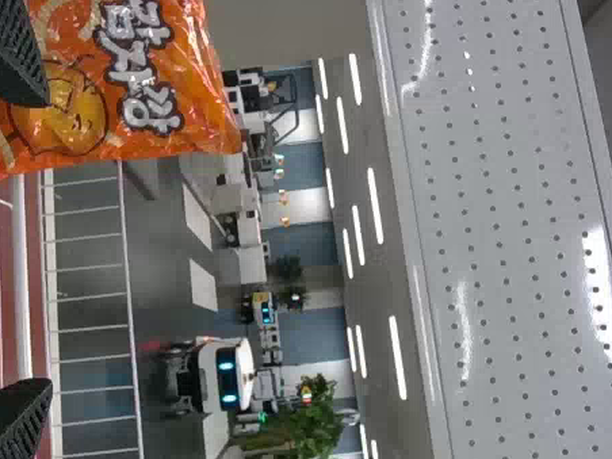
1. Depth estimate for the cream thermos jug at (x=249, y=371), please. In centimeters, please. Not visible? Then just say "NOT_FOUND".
NOT_FOUND
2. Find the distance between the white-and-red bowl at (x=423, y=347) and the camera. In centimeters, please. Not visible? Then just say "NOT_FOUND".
NOT_FOUND
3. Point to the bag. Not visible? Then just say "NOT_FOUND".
(x=102, y=88)
